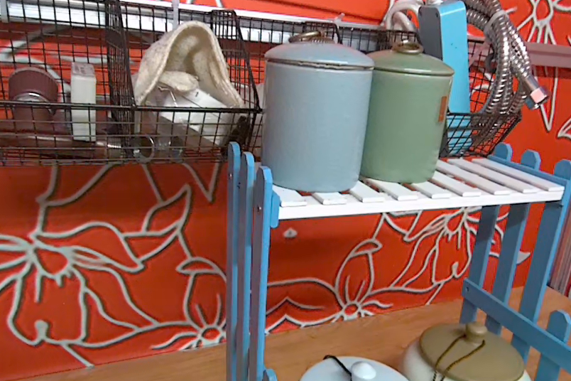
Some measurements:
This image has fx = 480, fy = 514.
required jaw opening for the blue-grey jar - 0.072 m
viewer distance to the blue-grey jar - 0.316 m
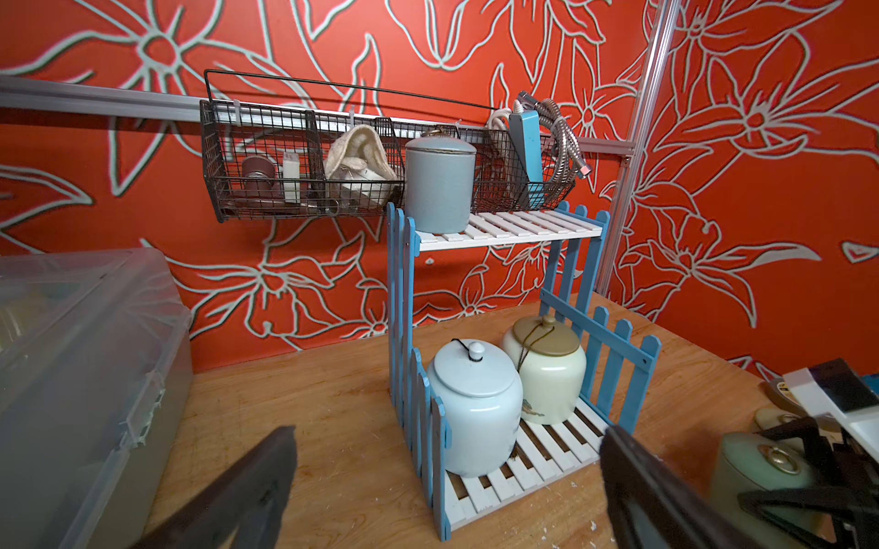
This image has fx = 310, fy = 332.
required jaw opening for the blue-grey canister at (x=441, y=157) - 0.072 m
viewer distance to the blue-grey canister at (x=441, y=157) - 0.309 m
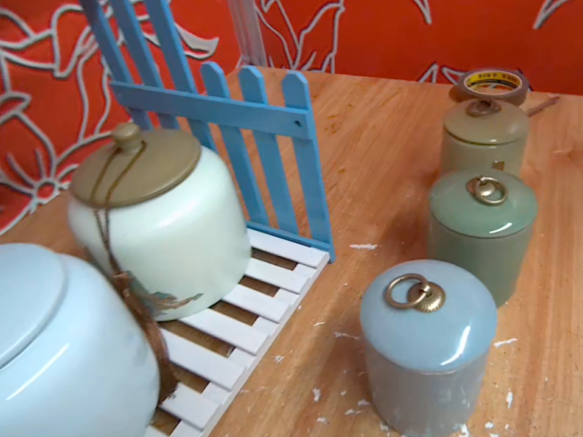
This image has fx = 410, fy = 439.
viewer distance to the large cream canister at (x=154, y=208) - 0.291 m
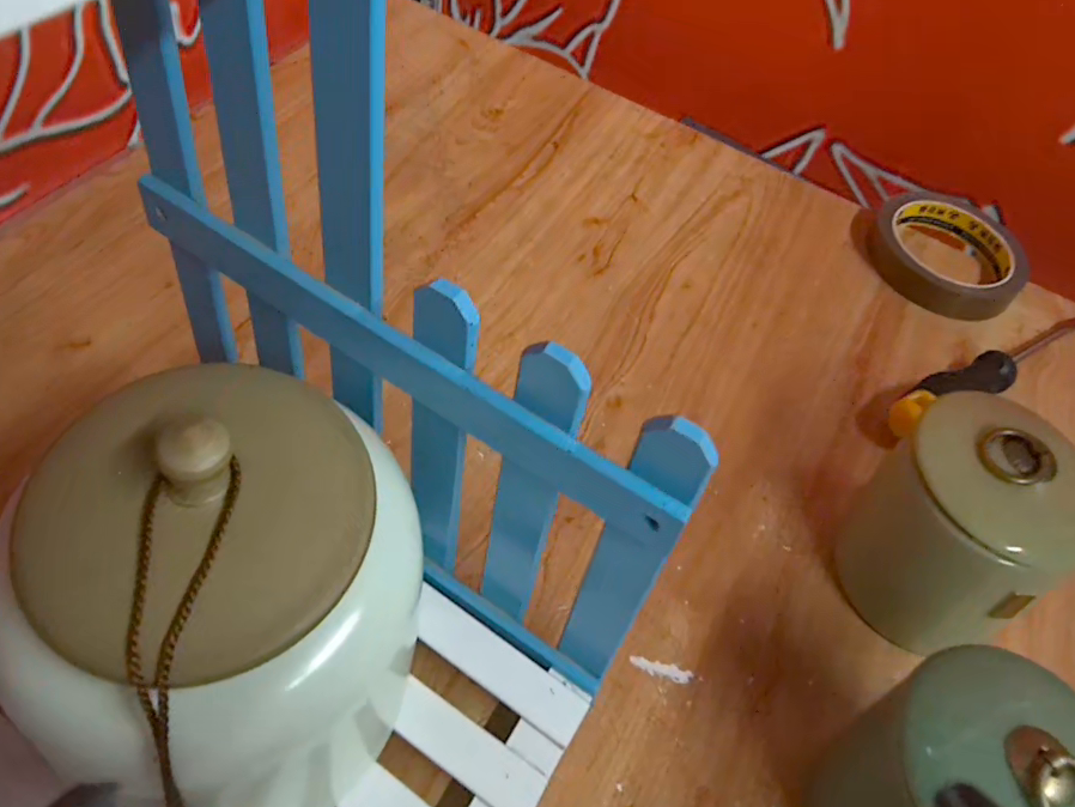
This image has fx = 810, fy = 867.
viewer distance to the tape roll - 0.509 m
